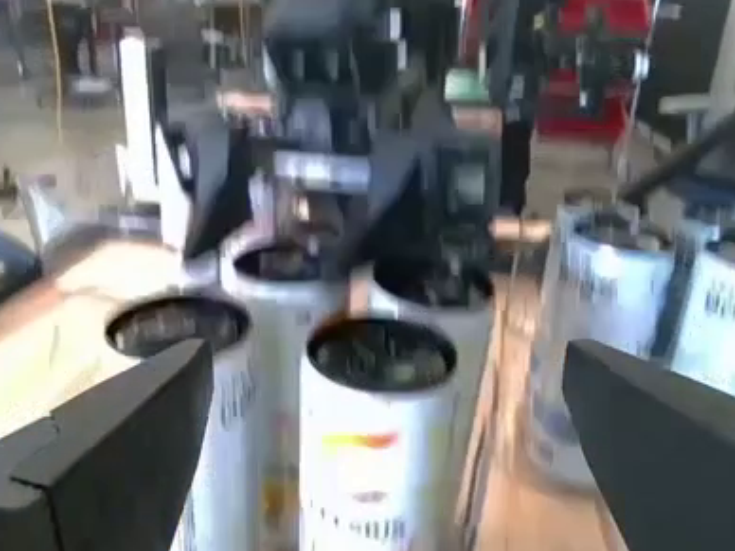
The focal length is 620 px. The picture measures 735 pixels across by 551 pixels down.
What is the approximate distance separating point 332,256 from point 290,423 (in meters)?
0.076

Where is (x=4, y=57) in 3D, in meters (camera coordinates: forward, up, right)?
(4.568, 1.689, -2.815)

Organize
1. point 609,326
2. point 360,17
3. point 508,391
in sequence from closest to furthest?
point 360,17 < point 609,326 < point 508,391

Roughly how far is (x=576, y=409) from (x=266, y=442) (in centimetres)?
18.0

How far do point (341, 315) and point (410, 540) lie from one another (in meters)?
0.088

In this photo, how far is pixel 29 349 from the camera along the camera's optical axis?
1.608 ft

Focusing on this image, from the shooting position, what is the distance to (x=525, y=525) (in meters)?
0.360

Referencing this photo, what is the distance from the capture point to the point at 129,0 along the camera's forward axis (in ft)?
14.698

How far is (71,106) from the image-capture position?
4735 millimetres

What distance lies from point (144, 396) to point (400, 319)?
16.2 centimetres

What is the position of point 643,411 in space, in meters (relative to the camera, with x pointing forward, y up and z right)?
(0.086, -0.019, 0.038)

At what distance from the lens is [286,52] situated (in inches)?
11.46

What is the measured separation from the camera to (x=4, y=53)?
4.565 metres

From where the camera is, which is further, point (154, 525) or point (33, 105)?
point (33, 105)

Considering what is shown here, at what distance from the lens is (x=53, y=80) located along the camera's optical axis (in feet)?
15.187

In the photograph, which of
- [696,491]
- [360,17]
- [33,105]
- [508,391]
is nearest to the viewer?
[696,491]

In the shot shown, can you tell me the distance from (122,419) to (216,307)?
171 mm

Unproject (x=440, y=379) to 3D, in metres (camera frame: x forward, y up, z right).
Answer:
(0.214, -0.036, 0.025)

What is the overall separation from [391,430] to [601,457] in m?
0.114

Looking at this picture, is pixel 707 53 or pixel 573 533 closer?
pixel 573 533

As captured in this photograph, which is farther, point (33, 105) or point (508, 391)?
point (33, 105)

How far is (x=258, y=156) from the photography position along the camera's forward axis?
0.319 m

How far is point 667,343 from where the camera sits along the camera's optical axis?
349 millimetres
